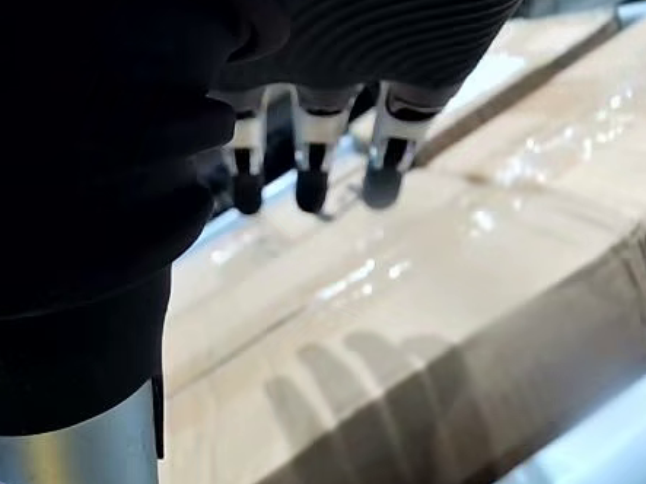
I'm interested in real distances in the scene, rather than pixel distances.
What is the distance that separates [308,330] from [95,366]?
0.179m

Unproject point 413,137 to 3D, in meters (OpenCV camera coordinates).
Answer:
(0.025, -0.030, 0.134)

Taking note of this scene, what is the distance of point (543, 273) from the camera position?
218 mm

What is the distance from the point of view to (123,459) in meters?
0.075

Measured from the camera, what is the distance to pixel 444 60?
0.304 ft

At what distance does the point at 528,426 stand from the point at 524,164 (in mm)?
159

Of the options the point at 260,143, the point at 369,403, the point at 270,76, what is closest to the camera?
the point at 270,76

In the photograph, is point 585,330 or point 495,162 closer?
point 585,330

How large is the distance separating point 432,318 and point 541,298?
4.6 cm

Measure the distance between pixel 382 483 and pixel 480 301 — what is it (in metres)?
0.093

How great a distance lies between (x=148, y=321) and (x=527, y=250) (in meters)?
0.209

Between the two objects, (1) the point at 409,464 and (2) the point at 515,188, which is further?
(2) the point at 515,188

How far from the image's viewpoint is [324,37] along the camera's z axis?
8.2 centimetres

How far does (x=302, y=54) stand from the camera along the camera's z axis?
0.086 metres

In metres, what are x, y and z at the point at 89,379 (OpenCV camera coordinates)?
(-0.035, 0.021, 0.063)

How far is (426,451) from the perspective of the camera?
0.204 meters

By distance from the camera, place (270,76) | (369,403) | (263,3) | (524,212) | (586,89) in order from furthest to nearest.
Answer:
(586,89) > (524,212) > (369,403) > (270,76) > (263,3)

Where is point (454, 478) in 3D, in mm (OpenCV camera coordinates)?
(59, 109, 212)

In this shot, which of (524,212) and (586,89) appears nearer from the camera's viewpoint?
(524,212)

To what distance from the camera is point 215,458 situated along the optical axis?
0.188 m

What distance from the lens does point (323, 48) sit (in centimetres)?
8.5

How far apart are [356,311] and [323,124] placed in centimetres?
12.4

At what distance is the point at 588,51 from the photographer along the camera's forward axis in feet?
1.376
